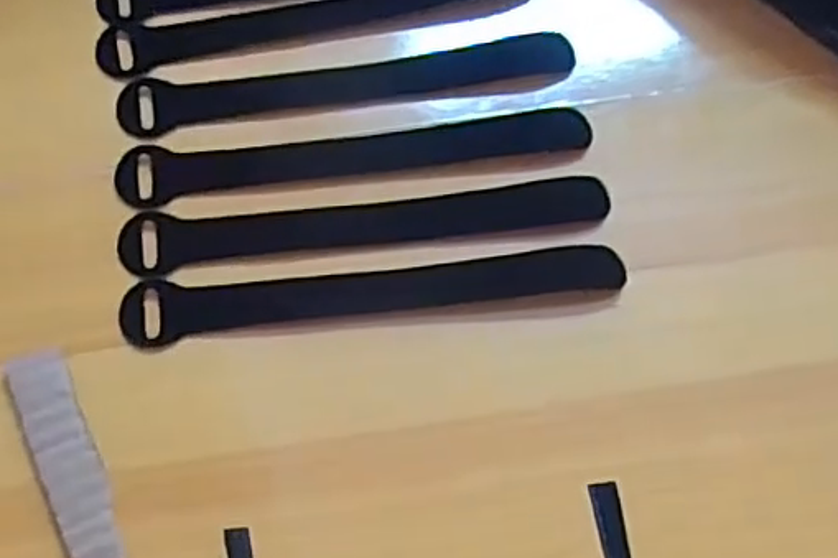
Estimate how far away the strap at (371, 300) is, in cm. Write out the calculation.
Endpoints: (117, 316), (625, 275)
True size ≈ 20.5 cm
Size in pixels = √((625 − 117)² + (316 − 275)²) = 510 px
Focal length ≈ 930 px
Distance from the camera = focal length × true size ÷ size in pixels = 930 × 20.5 ÷ 510 = 37.4 cm
